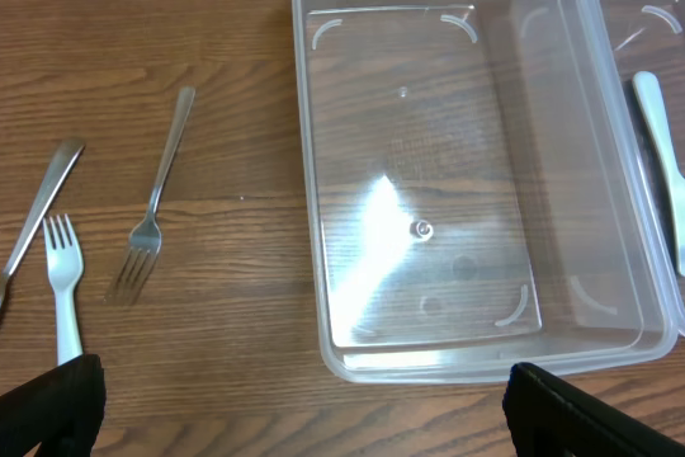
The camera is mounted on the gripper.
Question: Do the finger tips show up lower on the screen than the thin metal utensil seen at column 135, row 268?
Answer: Yes

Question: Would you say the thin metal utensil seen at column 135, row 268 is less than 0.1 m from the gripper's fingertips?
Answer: No

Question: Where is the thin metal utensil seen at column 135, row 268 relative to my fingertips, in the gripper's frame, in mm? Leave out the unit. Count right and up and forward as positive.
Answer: (-127, -88, 190)

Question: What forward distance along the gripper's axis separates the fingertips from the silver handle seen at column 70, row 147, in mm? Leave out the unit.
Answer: 250

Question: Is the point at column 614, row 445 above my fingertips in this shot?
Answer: No

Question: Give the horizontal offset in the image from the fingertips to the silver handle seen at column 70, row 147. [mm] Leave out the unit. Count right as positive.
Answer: -188

